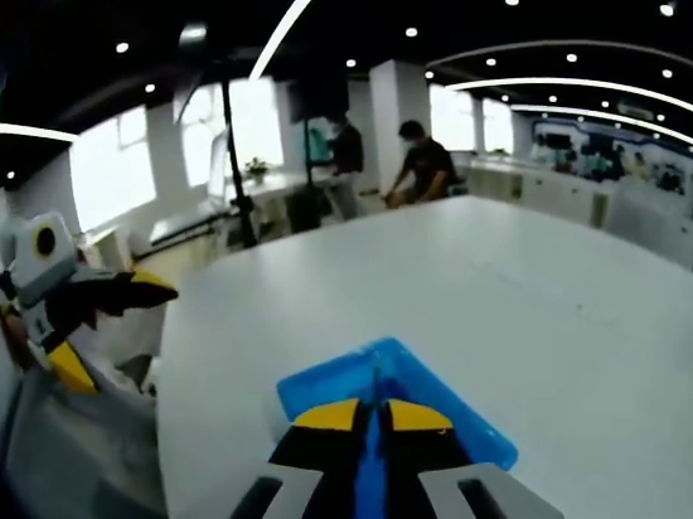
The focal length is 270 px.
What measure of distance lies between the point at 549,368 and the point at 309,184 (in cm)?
183.8

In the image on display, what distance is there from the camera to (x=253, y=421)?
0.753ft

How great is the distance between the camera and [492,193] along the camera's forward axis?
2.943 metres

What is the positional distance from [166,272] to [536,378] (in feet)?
11.397

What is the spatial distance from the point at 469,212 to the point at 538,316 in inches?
23.62

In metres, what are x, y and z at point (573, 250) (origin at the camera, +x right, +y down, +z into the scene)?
(0.574, -0.031, 0.498)

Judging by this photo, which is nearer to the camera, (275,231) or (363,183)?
(275,231)

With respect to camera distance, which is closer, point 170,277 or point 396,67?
point 170,277

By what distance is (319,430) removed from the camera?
0.077 m

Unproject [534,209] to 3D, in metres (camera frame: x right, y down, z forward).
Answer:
(1.888, -0.530, 2.183)

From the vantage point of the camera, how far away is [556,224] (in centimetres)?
67.5

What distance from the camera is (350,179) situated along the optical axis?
2.270 metres

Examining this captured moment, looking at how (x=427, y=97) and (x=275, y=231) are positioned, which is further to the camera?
(x=427, y=97)

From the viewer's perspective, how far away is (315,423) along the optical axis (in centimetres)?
8.1

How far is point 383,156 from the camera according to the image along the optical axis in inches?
158.59

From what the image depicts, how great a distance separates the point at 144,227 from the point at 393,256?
4.301 meters

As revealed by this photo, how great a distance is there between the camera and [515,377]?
0.232m
